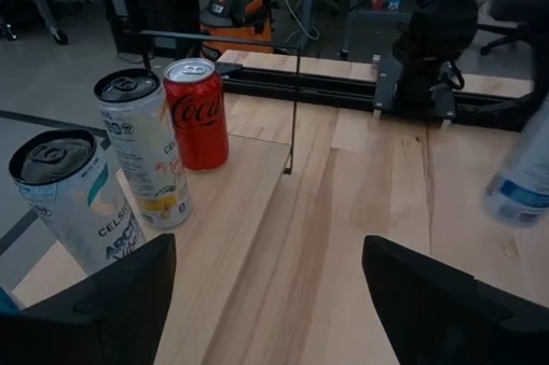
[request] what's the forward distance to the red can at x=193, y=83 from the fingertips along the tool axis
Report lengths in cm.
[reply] approx. 27.4cm
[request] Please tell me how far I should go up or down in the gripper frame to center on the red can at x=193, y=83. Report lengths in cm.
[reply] up: 4.0cm
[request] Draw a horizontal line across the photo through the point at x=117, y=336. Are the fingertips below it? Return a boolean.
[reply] false
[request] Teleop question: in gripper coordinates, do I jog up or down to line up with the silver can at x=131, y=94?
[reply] up
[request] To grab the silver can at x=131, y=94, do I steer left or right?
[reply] left
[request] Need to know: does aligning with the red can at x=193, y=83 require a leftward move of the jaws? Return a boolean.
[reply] true
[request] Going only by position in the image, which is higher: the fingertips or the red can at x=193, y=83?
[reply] the red can at x=193, y=83
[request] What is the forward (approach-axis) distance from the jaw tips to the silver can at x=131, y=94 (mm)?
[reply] approx. 188mm
